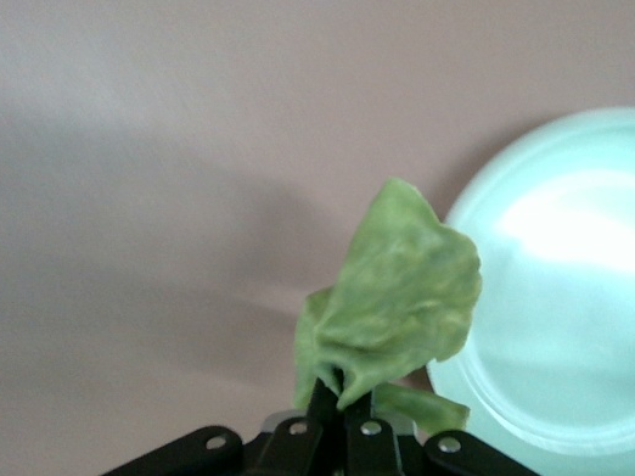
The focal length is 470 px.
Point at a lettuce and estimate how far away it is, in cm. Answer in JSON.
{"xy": [392, 297], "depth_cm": 14.6}
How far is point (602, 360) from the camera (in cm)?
25.2
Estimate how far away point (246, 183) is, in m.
0.237
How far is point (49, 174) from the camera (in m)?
0.230
